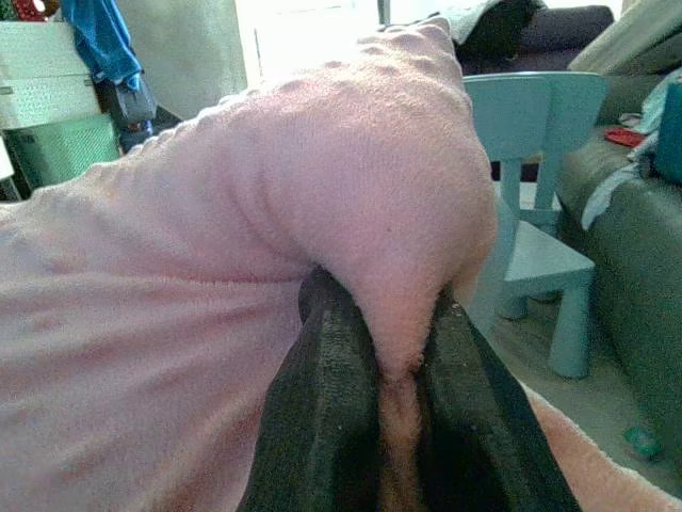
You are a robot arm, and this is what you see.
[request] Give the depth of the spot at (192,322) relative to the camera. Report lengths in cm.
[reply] 11.0 cm
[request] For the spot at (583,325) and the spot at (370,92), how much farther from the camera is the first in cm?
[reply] 85.8 cm
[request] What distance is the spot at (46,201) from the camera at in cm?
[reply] 16.7 cm
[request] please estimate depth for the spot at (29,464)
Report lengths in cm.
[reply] 9.3 cm
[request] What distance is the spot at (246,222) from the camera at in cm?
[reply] 10.5 cm
